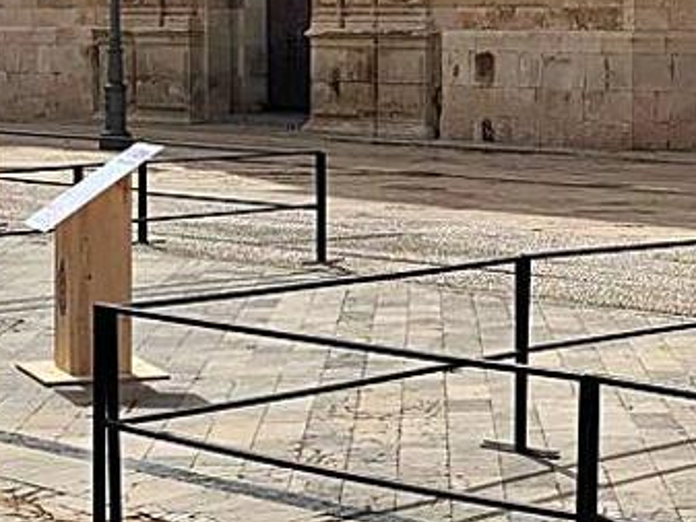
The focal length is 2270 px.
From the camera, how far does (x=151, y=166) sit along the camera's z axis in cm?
2222

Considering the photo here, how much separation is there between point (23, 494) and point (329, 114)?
64.0ft

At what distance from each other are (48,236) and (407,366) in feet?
20.2

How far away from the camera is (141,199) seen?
16980 millimetres

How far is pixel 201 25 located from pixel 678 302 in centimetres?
1706

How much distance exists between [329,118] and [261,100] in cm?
319

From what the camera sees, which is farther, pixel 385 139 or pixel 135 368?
pixel 385 139

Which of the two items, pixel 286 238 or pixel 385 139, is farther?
pixel 385 139

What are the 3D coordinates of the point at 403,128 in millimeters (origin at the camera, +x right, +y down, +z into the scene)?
(655, -1554, 26706)

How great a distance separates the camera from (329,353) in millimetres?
11666

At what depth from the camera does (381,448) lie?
9232 millimetres

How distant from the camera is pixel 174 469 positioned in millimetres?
8738

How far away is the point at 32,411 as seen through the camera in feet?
32.6

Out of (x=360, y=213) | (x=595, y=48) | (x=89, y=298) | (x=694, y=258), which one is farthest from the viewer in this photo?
(x=595, y=48)

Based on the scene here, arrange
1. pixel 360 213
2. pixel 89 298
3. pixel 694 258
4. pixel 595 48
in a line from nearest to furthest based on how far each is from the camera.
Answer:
1. pixel 89 298
2. pixel 694 258
3. pixel 360 213
4. pixel 595 48

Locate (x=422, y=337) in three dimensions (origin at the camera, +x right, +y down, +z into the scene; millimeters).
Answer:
(397, 408, 12133)

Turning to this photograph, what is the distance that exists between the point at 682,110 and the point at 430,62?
3.40 meters

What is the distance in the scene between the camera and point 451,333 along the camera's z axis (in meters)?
12.3

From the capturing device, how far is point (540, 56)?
25.3 metres

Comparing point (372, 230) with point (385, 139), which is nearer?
point (372, 230)

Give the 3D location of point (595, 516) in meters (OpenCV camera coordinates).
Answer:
(0.67, 0.69, 6.14)

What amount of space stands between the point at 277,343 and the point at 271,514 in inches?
156

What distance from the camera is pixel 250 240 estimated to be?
651 inches
